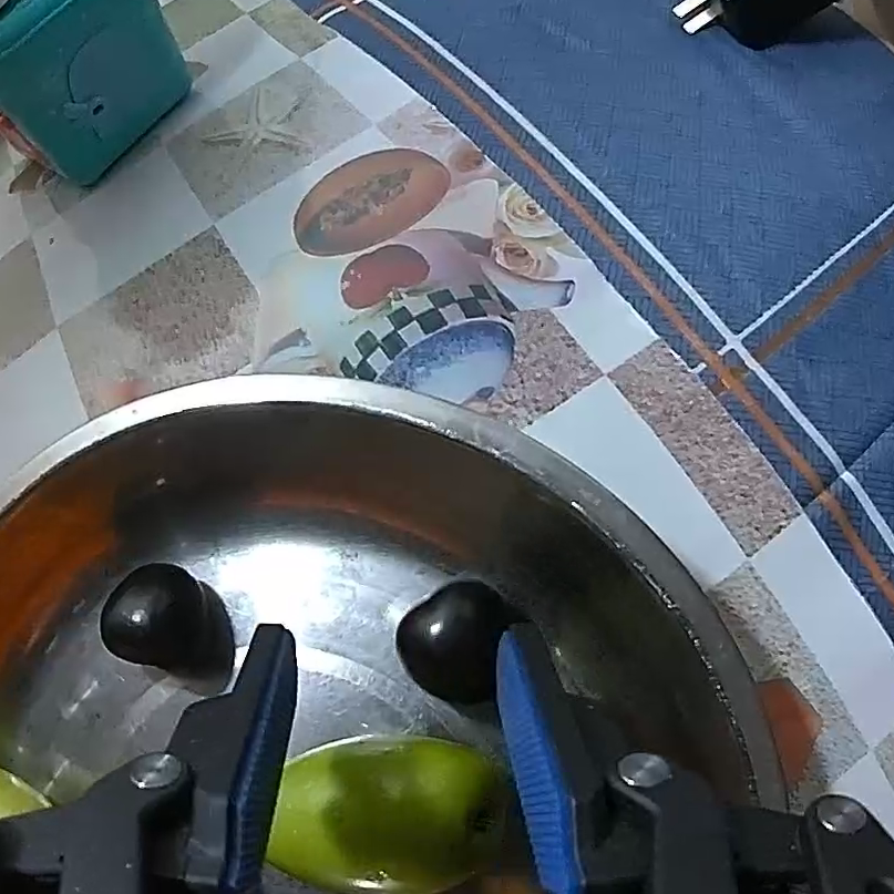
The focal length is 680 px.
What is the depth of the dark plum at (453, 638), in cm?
15.5
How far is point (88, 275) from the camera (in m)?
0.224
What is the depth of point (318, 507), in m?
0.172
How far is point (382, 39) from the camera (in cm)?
23.8
